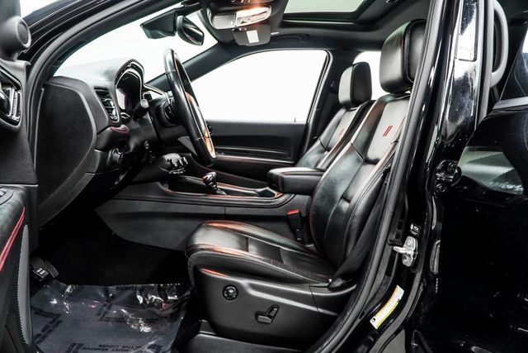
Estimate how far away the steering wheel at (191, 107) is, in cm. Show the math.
Edge pixels: (165, 51), (210, 165)
Actual size: about 38.8 cm
Size in pixels = sqrt((210 - 165)^2 + (165 - 51)^2) = 123 px
Focal length: about 410 px
Distance from the camera = focal length * actual size / size in pixels = 410 * 38.8 / 123 = 129.3 cm
